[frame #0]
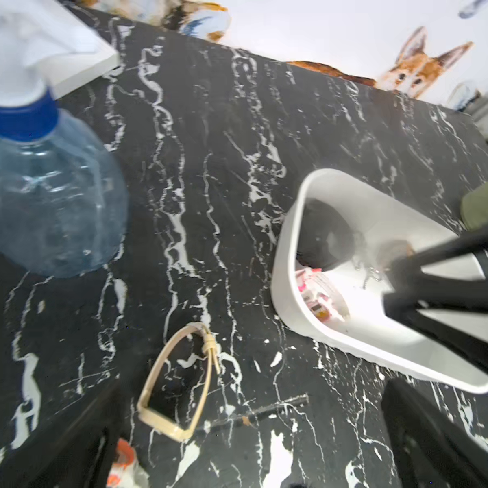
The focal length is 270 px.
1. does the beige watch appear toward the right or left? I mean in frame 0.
left
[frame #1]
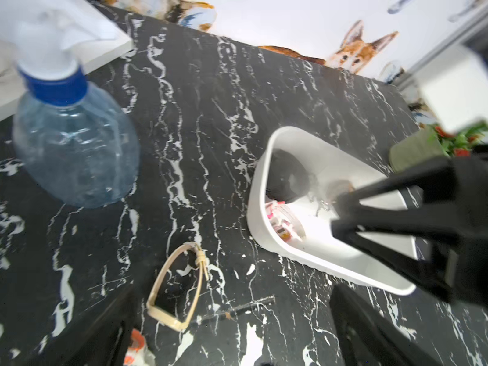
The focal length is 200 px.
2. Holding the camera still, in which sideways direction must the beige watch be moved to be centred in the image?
right
